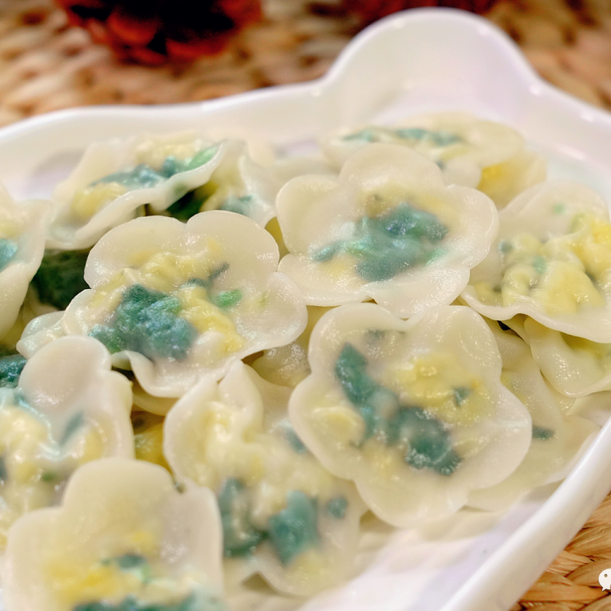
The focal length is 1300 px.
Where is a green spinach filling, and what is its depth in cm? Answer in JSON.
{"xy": [390, 243], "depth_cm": 24.6}
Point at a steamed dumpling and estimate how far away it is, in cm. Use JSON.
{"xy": [181, 299], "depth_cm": 23.5}
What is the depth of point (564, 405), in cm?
24.2
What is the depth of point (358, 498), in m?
0.225
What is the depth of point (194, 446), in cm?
22.1
